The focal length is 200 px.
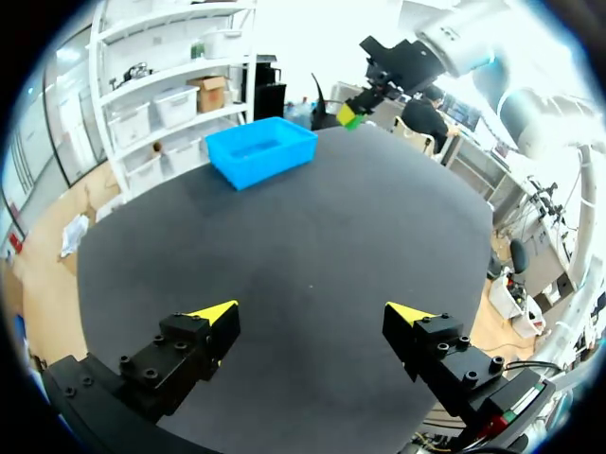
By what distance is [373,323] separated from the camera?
0.830ft

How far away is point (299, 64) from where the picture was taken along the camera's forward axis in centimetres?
170.4

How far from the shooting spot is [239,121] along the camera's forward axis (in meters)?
1.52

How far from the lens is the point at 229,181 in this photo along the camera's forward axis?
39.5 cm

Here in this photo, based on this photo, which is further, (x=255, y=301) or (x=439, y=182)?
(x=439, y=182)

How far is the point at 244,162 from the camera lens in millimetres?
346

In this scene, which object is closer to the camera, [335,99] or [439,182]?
[439,182]

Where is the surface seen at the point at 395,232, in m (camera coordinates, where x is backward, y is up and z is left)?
(-0.378, -0.001, -0.168)

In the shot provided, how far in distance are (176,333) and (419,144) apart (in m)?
1.92

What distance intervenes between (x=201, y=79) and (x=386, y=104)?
2520 millimetres

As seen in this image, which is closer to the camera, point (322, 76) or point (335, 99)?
point (322, 76)

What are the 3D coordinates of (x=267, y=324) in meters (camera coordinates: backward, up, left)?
(-0.234, -0.121, 0.057)

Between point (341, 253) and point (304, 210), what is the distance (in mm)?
111

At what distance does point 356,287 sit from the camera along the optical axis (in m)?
0.29

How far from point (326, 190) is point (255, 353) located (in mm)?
340

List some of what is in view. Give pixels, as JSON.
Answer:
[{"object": "box", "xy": [260, 150]}]

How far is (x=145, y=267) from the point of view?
24.2 cm

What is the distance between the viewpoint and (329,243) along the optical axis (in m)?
0.33
